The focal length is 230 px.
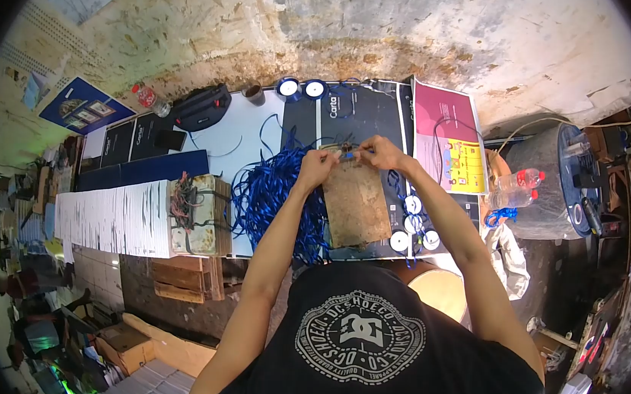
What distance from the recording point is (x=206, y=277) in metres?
0.938

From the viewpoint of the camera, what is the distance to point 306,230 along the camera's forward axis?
2.246 feet

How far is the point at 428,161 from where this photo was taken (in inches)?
28.26

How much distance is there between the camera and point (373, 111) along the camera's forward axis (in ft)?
2.480

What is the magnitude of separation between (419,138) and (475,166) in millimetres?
245

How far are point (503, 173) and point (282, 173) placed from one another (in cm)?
112.7

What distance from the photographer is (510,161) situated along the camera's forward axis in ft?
3.215

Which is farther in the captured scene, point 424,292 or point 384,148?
point 424,292

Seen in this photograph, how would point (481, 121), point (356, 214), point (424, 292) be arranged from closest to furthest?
point (356, 214) < point (424, 292) < point (481, 121)

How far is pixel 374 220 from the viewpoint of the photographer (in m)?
0.597

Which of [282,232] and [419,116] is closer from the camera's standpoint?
[282,232]

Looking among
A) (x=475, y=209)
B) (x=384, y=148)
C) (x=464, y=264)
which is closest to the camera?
(x=464, y=264)

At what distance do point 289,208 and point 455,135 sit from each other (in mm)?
665

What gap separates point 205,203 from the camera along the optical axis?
61.2 centimetres

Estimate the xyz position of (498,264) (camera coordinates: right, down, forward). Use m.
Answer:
(0.991, 0.355, 0.934)

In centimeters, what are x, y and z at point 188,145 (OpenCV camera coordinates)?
(-50.6, -20.8, 81.4)

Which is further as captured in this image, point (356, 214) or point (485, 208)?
point (485, 208)

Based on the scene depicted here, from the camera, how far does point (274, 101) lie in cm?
78.2

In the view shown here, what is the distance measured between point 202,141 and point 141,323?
218.9cm

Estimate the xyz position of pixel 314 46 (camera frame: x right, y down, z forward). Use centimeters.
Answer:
(-0.6, -45.8, 60.1)

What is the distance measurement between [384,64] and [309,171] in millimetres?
486

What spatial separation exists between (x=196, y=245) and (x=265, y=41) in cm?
62.8

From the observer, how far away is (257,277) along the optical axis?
15.13 inches
